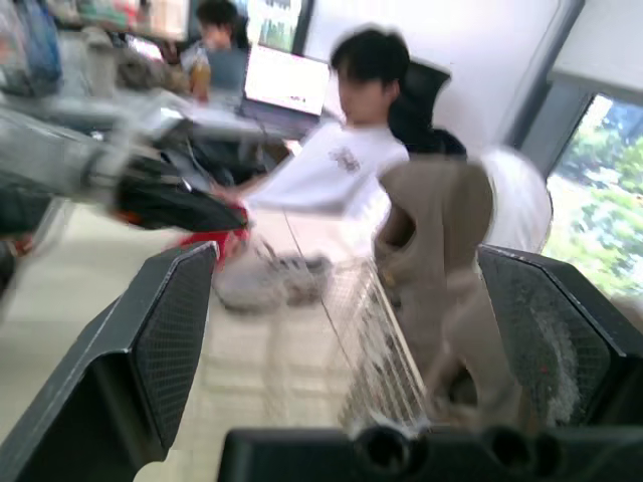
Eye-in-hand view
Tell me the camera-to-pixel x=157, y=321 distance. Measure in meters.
0.068

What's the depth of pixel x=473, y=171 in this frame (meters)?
0.274

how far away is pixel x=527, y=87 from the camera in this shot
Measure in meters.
0.992

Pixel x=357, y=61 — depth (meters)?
0.877

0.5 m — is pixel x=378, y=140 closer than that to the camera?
no

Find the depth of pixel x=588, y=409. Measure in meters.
0.064

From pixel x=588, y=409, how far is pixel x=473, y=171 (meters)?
0.232

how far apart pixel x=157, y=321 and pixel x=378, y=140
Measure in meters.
0.942

